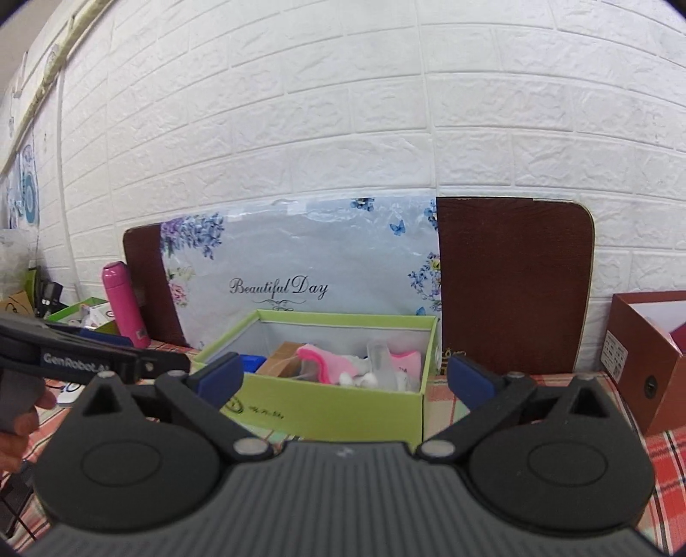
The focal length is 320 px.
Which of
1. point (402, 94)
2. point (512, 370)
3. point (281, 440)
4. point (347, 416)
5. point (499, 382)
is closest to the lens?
point (499, 382)

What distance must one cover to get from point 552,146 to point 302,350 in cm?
39.4

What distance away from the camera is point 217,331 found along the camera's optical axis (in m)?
0.550

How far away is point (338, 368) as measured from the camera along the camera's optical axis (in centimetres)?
33.4

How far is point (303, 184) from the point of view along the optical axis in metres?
0.442

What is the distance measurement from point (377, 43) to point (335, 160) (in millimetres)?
183

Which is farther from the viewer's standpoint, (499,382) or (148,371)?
(148,371)

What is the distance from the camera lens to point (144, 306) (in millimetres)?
617

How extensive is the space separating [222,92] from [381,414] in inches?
20.37

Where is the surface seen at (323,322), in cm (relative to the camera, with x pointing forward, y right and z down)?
(45.9, -2.8, 6.6)

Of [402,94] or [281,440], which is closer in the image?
[281,440]

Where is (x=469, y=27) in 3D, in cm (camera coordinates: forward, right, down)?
(30.0, 16.8, -33.1)

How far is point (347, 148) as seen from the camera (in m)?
0.407

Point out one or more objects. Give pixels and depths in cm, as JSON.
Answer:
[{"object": "brown padded board", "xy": [515, 283], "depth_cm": 36.5}]

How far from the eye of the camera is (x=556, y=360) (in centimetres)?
36.8

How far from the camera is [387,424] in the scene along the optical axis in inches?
11.32

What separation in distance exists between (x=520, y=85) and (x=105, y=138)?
0.842m

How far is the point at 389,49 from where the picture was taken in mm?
344
